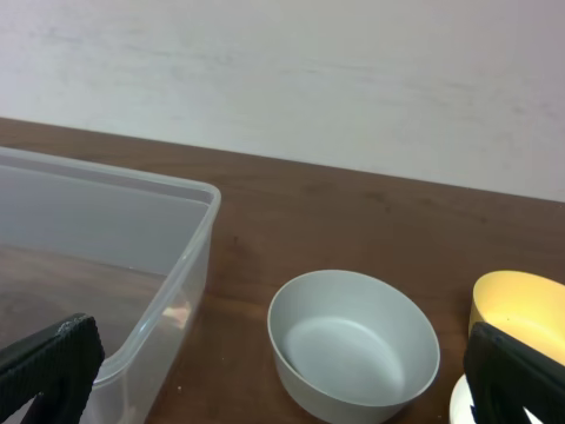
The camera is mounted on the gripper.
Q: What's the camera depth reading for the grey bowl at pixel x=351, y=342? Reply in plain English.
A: From where the picture was taken, the grey bowl at pixel x=351, y=342 is about 31.1 cm away.
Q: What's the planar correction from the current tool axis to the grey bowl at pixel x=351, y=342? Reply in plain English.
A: The sideways and vertical offset from the gripper's axis to the grey bowl at pixel x=351, y=342 is 6.0 cm right and 15.6 cm down.
